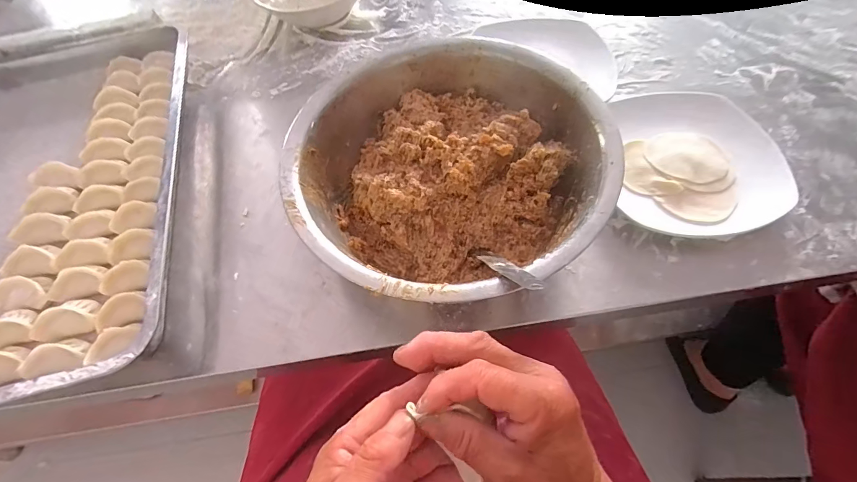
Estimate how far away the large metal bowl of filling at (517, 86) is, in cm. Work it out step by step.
Endpoints: (279, 169), (623, 169)
Actual span: about 32.4 cm
Span in the image = 623 - 279 = 344 px
Focal length: about 380 px
Depth = focal length * actual span / span in the image = 380 * 32.4 / 344 = 35.8 cm
